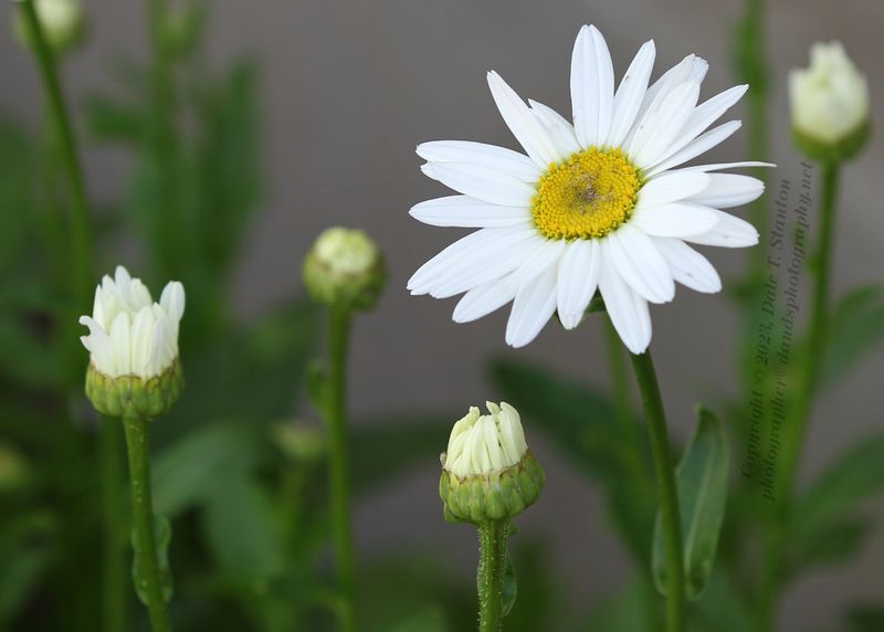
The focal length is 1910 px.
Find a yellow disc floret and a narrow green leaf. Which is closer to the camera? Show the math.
Yellow disc floret: pixel (586, 195), depth: about 35.3 cm
Narrow green leaf: pixel (698, 504), depth: about 39.7 cm
Depths: 35.3 < 39.7
Closer to the camera: yellow disc floret
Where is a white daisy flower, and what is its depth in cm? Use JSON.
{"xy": [587, 199], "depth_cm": 35.2}
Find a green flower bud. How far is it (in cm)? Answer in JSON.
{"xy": [488, 467], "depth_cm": 34.7}
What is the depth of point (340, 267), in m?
0.444
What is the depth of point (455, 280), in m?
0.340
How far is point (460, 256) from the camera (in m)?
0.345
